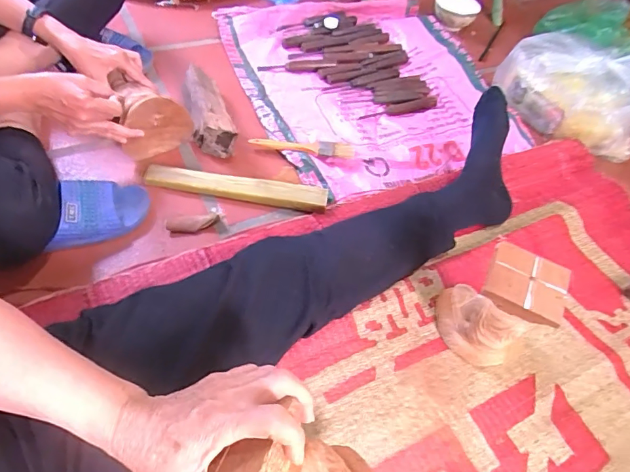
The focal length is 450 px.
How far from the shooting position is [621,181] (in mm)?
785

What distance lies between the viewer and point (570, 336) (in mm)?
605

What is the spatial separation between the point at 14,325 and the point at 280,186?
1.409ft

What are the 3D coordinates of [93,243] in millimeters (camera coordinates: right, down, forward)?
(-301, 11, 610)

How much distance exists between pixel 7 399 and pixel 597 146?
3.055ft

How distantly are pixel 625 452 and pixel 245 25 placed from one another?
98.3cm

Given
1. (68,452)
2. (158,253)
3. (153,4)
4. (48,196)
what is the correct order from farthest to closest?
(153,4)
(158,253)
(48,196)
(68,452)

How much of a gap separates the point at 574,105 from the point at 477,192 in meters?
0.284

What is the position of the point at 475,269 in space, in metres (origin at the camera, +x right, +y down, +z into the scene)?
(0.230, 0.048, 0.639)

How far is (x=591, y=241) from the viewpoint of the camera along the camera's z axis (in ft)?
2.309

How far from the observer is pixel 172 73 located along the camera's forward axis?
88.6 centimetres

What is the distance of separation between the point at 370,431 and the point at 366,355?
90 mm

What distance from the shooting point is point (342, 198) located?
0.711 m

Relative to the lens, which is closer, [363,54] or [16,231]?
[16,231]

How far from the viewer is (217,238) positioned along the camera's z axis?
25.47 inches

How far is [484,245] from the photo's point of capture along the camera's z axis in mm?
664

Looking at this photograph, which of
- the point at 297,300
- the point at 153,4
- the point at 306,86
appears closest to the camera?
the point at 297,300

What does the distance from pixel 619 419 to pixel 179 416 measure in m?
0.526

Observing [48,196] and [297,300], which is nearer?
[297,300]

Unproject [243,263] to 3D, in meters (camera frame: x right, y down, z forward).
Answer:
(-0.078, 0.030, 0.489)

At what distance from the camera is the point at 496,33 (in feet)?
3.496

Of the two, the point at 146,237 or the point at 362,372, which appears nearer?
the point at 362,372

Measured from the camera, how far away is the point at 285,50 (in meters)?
0.933
